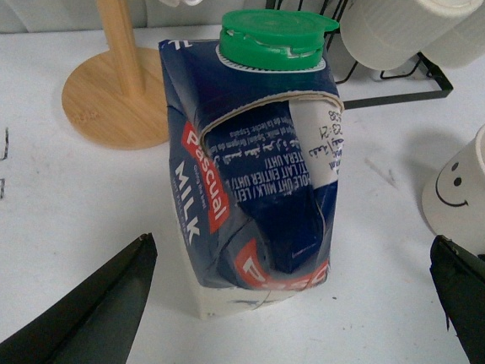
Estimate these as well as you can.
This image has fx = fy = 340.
| the wooden mug tree lateral side vs the fingertips | left |
| distance from fingertips to the round wooden board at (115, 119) | 247mm |
| end effector aim correction toward the green cap | 6mm left / 54mm up |
